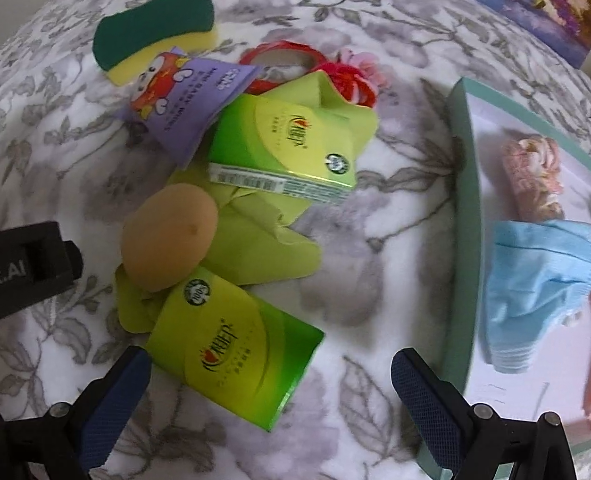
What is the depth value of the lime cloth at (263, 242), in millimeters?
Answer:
127 mm
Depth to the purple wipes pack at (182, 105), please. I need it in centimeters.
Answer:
12.7 cm
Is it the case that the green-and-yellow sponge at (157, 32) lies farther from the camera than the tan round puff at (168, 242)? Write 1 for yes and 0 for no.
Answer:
1
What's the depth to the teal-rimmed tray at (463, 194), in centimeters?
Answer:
14.0 cm
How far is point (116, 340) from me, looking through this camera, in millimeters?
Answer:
124 mm
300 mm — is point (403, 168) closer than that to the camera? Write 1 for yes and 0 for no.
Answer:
1
